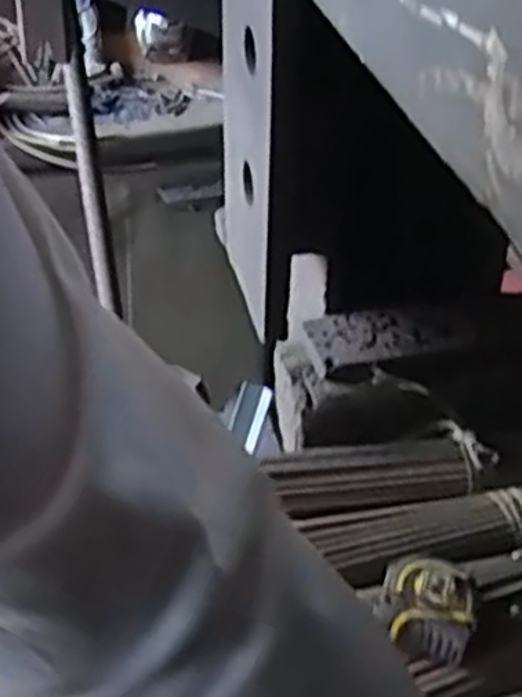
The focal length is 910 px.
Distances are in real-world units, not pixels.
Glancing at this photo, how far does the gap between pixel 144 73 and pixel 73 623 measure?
3.061 feet

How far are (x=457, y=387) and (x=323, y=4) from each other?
356mm

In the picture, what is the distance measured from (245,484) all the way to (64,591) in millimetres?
59

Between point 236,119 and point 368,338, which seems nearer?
point 236,119

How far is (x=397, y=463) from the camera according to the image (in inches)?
27.44

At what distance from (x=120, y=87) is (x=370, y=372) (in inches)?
19.51

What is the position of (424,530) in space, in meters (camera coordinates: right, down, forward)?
(0.115, 0.124, 0.657)

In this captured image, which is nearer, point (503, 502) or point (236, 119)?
point (236, 119)

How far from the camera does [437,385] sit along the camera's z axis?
2.308 ft

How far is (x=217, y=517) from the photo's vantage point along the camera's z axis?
24.9 cm

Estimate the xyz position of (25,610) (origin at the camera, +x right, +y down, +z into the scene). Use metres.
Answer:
(-0.053, 0.058, 0.220)

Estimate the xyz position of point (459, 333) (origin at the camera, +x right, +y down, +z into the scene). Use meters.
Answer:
(0.158, -0.013, 0.725)

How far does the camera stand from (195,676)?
25.6 centimetres

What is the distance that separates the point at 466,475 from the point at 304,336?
0.16m

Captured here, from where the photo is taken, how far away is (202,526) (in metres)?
0.24

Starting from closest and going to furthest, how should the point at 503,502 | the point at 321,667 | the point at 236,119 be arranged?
1. the point at 321,667
2. the point at 236,119
3. the point at 503,502

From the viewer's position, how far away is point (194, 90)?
1016 millimetres

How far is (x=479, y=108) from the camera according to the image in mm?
293

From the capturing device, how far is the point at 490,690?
0.57 m

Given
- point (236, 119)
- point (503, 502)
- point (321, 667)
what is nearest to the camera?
point (321, 667)

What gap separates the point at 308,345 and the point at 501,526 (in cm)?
19.2

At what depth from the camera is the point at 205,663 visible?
0.26 meters
